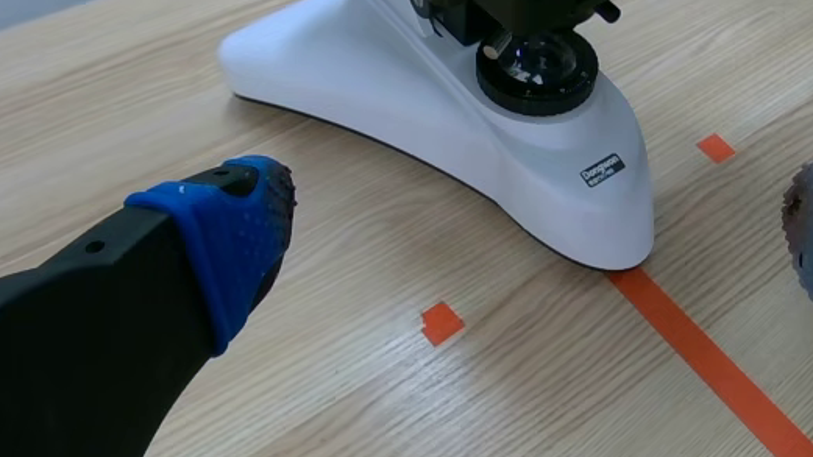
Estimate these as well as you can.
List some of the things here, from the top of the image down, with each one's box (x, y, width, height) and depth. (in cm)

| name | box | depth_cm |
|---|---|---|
| orange tape strip | [698, 134, 37, 30] | 40.3 |
| orange tape strip | [423, 303, 40, 43] | 32.3 |

